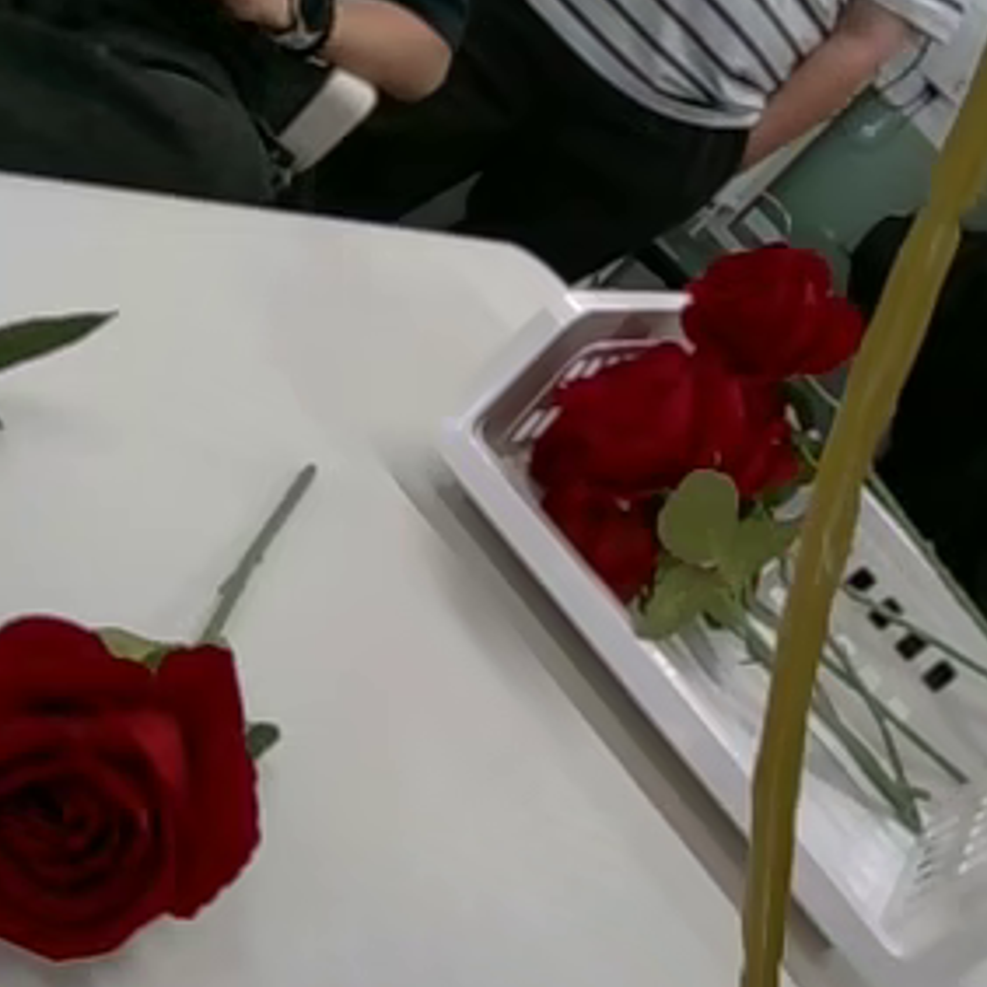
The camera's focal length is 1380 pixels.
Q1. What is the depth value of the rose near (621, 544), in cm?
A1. about 69.1 cm

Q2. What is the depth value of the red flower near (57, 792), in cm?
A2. about 34.2 cm

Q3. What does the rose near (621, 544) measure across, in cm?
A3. about 3.7 cm

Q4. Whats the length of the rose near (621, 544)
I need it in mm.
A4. about 62 mm

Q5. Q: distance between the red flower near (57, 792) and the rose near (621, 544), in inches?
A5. about 15.1 in

